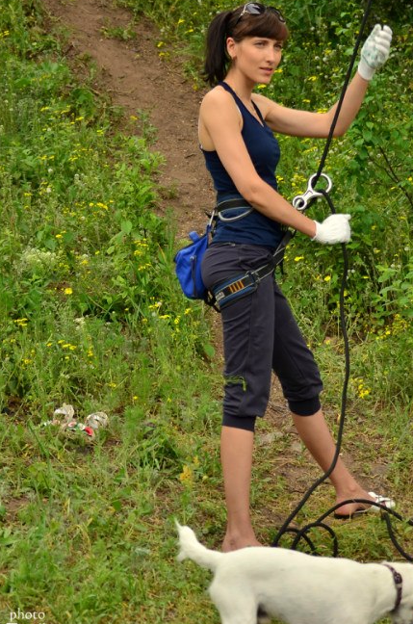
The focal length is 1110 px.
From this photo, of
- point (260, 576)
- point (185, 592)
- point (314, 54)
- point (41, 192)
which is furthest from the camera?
point (314, 54)

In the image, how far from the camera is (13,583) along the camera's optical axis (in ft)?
13.1

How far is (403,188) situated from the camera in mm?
6350

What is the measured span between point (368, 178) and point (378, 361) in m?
1.25

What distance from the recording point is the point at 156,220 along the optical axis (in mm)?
6432

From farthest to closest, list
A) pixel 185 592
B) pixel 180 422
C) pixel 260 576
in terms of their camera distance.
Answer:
pixel 180 422 → pixel 185 592 → pixel 260 576

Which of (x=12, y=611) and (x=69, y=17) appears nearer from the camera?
(x=12, y=611)

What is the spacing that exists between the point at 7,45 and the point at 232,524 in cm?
502

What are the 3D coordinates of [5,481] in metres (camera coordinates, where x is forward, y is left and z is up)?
(4.69, 0.84, -0.71)

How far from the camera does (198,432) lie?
5120 millimetres

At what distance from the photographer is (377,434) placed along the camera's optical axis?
207 inches

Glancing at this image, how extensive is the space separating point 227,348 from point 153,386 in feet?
4.41

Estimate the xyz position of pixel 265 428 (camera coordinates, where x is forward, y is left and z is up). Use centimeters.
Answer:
(542, -29, -56)

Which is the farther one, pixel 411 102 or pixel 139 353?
pixel 411 102

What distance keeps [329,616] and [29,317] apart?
2.83 m

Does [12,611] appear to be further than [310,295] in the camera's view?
No

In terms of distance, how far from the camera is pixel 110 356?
5490 millimetres

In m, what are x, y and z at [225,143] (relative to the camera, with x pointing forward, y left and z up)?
(3.89, -0.07, 0.59)

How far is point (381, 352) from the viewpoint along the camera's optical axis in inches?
218

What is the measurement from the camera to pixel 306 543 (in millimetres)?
4360

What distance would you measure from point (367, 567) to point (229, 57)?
189 centimetres

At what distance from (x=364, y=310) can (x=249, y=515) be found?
6.26ft

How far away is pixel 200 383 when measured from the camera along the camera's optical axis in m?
5.39
